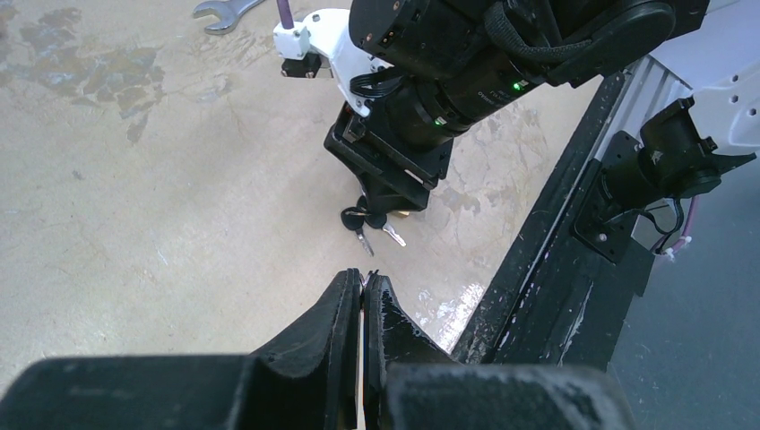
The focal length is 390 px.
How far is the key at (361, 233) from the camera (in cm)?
39.0
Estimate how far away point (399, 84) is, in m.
0.27
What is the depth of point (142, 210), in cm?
34.4
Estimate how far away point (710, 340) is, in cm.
45.1
